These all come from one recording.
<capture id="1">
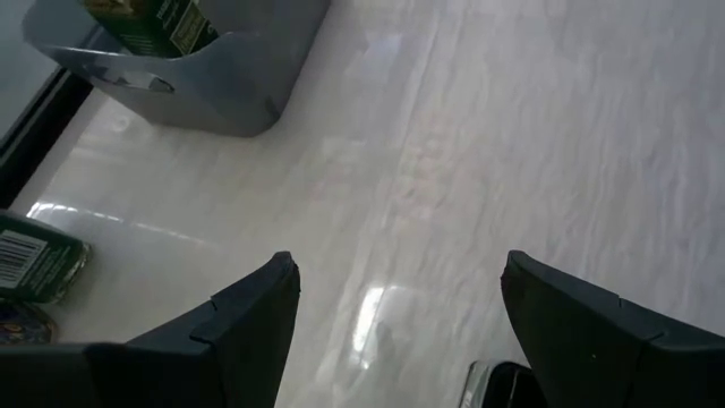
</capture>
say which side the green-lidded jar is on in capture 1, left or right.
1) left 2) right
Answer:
1
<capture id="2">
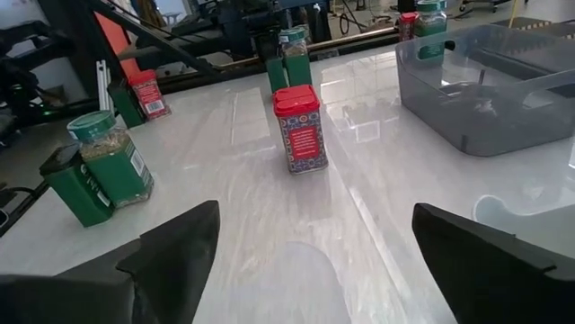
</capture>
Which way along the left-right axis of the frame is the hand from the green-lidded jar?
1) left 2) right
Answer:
2
